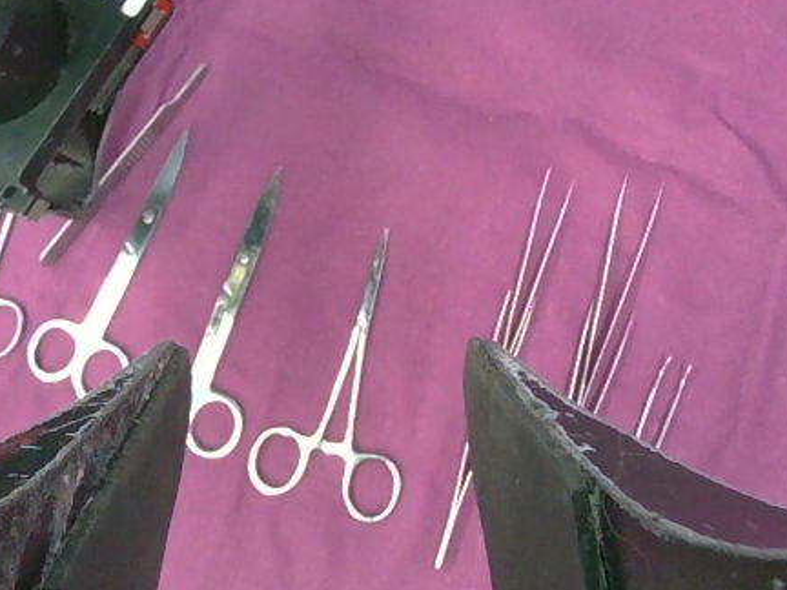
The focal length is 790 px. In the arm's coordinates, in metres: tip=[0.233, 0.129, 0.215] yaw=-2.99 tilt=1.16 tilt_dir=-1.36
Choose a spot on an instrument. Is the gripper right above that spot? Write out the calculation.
Instrument: at (310, 441)
Going straight down, the gripper lands at: (397, 425)
Gap right in the image ≈ -0.037 m
Gap up in the image ≈ -0.006 m
Image right, in the arm's axes = (cos(yaw), sin(yaw)) = (cos(-2.99), sin(-2.99)) = (-0.989, -0.151)
Image up, in the arm's axes = (-sin(yaw), cos(yaw)) = (0.151, -0.989)
Move = gap right · image right + gap up · image up = -0.037 · (-0.989, -0.151) + (-0.006) · (0.151, -0.989) = (0.036, 0.012) m
Goal = tip + move = (0.233, 0.129) + (0.036, 0.012) = (0.269, 0.141) m
Distance to move = √(0.036² + 0.012²) = 0.038 m
Lined up (within 0.02 m)? 0.038 ≥ 0.02, so no
